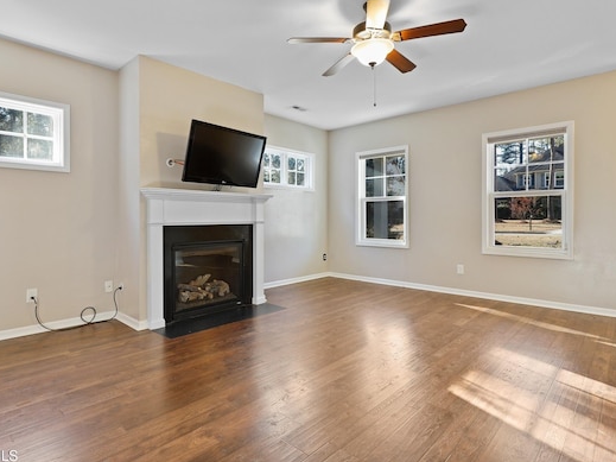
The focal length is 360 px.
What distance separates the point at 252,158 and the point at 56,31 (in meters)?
2.07

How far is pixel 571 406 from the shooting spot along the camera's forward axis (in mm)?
2120

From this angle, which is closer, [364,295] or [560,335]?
[560,335]

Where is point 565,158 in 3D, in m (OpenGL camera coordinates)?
(2.96, 0.84, -4.27)

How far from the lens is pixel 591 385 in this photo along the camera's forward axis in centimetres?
239

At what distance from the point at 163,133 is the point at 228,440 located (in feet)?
9.58

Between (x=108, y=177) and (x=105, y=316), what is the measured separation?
145 cm

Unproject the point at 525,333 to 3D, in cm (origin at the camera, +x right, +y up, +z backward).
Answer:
(199, -94, -342)

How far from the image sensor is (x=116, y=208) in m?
3.70

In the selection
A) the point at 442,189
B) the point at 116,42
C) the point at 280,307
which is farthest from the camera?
the point at 442,189

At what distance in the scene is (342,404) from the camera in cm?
208

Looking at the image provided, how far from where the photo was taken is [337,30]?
2987 mm

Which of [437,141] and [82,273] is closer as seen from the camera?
[82,273]

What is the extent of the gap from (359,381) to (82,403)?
1.68 meters

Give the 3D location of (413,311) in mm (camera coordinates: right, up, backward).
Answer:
(1185, -911, -4117)

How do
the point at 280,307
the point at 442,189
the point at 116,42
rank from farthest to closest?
the point at 442,189, the point at 280,307, the point at 116,42

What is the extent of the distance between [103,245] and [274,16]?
2.76 m

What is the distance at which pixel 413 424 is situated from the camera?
6.21ft

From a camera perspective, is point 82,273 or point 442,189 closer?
point 82,273

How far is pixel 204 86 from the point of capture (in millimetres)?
3904

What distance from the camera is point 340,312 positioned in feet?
13.3

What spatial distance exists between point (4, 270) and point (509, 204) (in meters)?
5.55

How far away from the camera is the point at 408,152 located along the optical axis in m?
5.46
